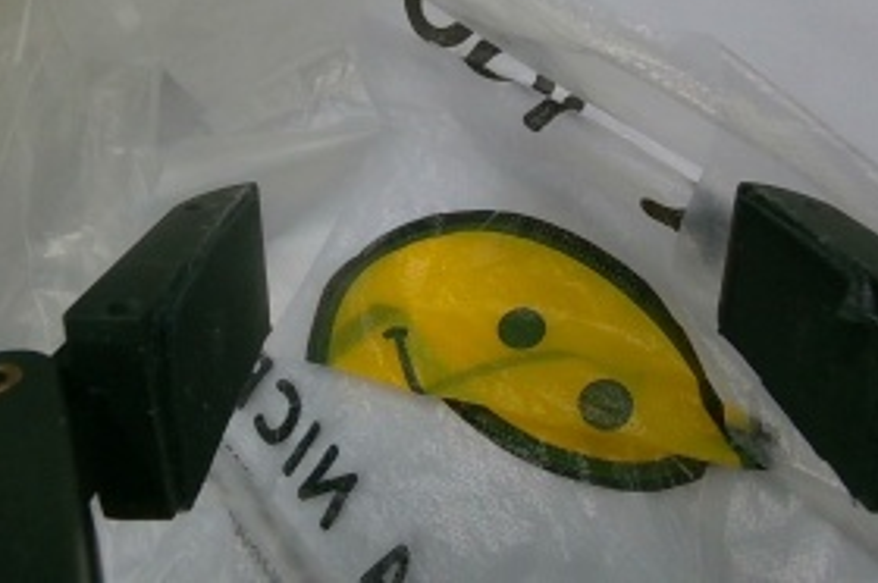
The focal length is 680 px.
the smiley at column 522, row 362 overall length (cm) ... 10.1
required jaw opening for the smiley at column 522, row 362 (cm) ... 5.2
